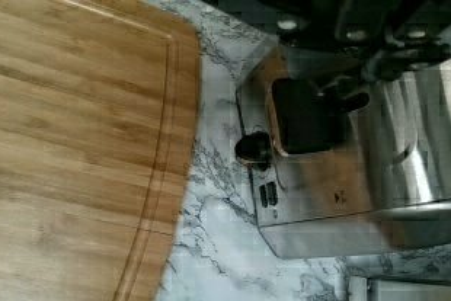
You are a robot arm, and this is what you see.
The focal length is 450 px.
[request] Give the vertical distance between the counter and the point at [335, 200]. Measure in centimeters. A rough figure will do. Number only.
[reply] 14
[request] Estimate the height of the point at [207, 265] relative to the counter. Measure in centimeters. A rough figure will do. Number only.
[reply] 0
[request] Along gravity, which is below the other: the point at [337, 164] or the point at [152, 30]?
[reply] point at [152, 30]
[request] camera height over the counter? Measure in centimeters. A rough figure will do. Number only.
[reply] 34
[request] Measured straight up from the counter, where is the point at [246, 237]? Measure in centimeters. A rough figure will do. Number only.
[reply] 0
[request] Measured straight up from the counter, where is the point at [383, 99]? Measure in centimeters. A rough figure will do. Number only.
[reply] 17
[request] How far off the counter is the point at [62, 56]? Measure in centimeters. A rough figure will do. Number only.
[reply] 2
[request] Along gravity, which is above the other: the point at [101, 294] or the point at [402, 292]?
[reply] point at [402, 292]
